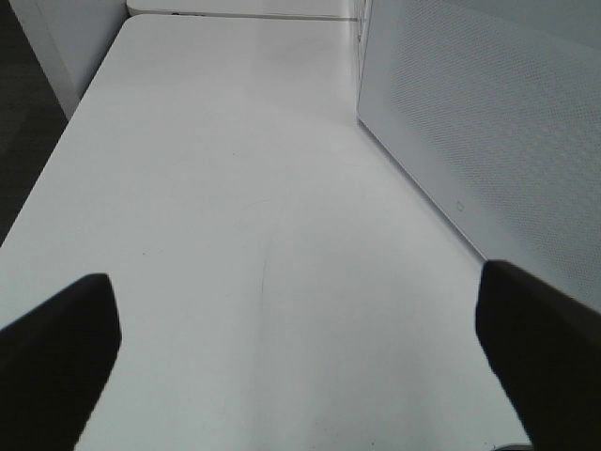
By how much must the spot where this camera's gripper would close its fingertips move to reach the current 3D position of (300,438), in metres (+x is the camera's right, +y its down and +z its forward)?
(0.001, 0.136, 0.216)

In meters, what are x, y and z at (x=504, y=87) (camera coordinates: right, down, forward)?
(0.145, -0.083, 0.330)

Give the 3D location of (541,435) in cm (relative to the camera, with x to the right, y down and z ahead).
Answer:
(5.1, 4.8, 9.7)

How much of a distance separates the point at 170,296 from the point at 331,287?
0.467 ft

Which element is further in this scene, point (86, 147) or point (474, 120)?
point (86, 147)

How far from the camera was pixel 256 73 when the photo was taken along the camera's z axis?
617mm

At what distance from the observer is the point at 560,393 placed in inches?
3.55

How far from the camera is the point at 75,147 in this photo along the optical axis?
52.3cm

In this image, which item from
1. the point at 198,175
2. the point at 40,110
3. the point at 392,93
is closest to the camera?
the point at 392,93

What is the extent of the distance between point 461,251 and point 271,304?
0.612 feet

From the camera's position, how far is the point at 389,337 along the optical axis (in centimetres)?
38.5

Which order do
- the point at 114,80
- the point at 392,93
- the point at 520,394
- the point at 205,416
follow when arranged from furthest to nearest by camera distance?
1. the point at 114,80
2. the point at 392,93
3. the point at 205,416
4. the point at 520,394

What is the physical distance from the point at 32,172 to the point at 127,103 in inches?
42.62

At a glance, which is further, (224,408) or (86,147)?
(86,147)

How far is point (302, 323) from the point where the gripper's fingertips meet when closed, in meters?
0.280

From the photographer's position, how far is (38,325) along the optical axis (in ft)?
0.299

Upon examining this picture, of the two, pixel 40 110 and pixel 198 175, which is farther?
pixel 40 110

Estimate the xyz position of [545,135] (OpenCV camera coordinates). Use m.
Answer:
(0.165, -0.046, 0.313)

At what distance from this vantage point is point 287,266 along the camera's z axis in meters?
0.428

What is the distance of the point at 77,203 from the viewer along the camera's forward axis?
1.551ft

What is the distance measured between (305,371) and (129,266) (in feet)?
0.613

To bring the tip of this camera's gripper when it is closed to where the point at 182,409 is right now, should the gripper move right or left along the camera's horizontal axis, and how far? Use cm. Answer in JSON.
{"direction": "left", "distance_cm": 8.6}

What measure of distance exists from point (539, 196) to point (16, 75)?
1973 mm

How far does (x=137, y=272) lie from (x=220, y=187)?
12.1cm

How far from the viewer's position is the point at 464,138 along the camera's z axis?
1.268 feet

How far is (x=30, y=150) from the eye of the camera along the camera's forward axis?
1524 millimetres

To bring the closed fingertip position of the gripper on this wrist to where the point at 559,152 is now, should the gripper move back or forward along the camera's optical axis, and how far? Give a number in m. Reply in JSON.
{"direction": "forward", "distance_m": 0.186}
